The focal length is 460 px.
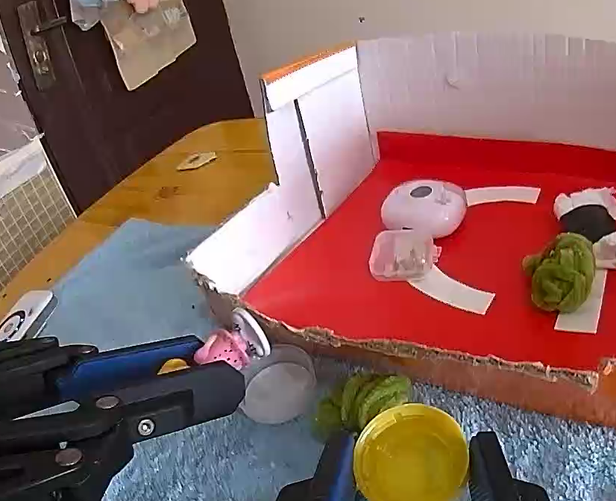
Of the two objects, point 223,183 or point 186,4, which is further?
point 186,4

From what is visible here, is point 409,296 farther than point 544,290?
Yes

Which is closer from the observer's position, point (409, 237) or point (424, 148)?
point (409, 237)

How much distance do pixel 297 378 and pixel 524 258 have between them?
0.438ft

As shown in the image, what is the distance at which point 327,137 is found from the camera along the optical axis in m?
0.328

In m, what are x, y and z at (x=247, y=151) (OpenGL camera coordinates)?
(-0.072, 0.115, -0.524)

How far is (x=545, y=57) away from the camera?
0.860 ft

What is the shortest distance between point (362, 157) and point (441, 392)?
0.750 feet

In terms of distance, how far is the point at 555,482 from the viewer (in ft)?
0.442

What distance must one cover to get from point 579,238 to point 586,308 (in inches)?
1.38

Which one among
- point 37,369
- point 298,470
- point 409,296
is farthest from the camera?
point 409,296

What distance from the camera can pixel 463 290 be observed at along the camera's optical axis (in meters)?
0.228

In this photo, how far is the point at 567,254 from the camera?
0.622ft

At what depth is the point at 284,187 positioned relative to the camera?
0.991 ft

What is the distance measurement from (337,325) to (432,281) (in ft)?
0.188

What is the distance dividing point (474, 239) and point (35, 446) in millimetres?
247

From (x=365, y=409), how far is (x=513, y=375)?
58 millimetres

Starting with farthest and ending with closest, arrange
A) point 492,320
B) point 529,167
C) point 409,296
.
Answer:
point 529,167 → point 409,296 → point 492,320

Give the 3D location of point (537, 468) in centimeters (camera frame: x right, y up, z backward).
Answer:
(8.4, -8.1, -14.3)

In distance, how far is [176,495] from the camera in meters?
0.183

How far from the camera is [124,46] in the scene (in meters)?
1.227

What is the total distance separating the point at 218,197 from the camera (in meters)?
0.441

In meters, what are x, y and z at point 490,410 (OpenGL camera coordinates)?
(0.074, -0.065, -0.170)
